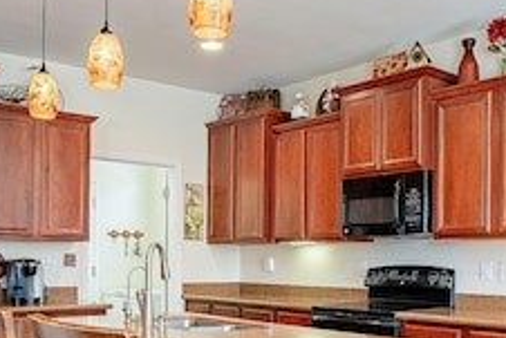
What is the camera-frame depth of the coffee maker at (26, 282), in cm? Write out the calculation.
Edge pixels: (24, 258), (24, 306)
True span across the line of sight ≈ 33.2 cm
Span in the image = 306 - 258 = 48 px
Focal length ≈ 680 px
Distance from the camera = focal length * true span / span in the image = 680 * 33.2 / 48 = 470.3 cm
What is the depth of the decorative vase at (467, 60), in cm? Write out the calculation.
Edge pixels: (468, 37), (468, 83)
True span across the line of sight ≈ 29.3 cm
Span in the image = 83 - 37 = 46 px
Distance from the camera = focal length * true span / span in the image = 680 * 29.3 / 46 = 433.1 cm
